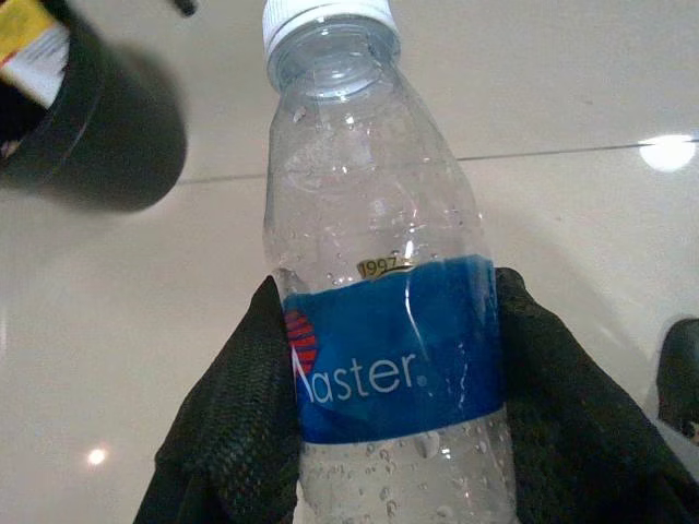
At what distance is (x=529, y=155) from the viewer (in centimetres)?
54.8

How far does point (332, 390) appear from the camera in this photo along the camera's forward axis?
0.069 metres

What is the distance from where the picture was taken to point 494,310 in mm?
77

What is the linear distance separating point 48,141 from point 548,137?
0.549 metres

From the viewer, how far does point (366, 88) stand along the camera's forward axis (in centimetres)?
8.4

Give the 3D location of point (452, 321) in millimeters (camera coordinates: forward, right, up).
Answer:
(71, 16, -9)

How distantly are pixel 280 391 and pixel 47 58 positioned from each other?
58.5 centimetres

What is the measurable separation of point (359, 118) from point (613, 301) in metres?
0.540

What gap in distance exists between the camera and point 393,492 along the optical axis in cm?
6.9

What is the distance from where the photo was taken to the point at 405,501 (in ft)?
0.227

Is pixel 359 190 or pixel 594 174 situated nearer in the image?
pixel 359 190

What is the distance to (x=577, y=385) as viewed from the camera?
0.210 ft

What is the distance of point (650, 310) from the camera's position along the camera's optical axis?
1.693ft

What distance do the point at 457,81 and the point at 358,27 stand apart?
1.755 feet

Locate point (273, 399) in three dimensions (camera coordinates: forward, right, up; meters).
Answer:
(0.066, -0.012, -0.020)

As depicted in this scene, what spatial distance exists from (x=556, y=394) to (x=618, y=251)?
21.34 inches

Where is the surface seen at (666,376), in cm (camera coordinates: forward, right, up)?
(49.3, 35.2, -12.6)

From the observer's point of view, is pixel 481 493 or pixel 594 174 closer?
pixel 481 493

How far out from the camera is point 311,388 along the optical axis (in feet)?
0.230

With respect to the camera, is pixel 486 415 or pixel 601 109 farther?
pixel 601 109

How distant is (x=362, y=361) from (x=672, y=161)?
614mm
